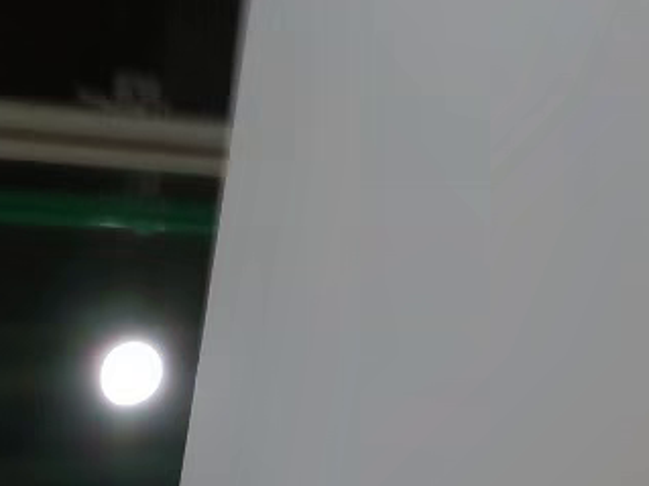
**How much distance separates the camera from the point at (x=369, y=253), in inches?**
34.4 inches

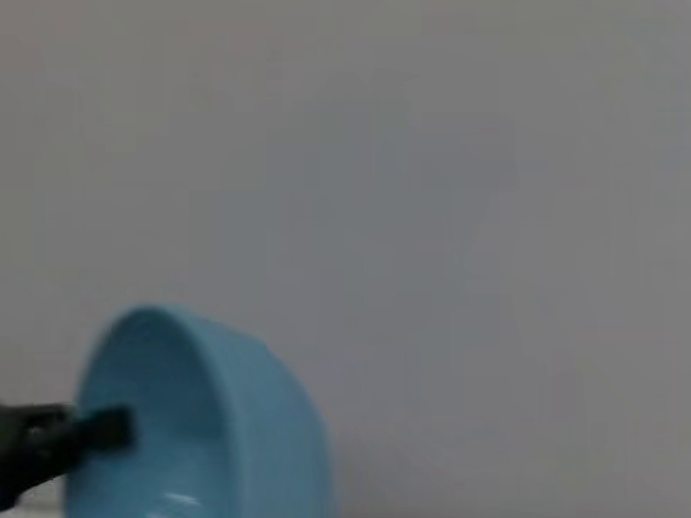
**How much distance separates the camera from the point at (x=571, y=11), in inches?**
16.4 inches

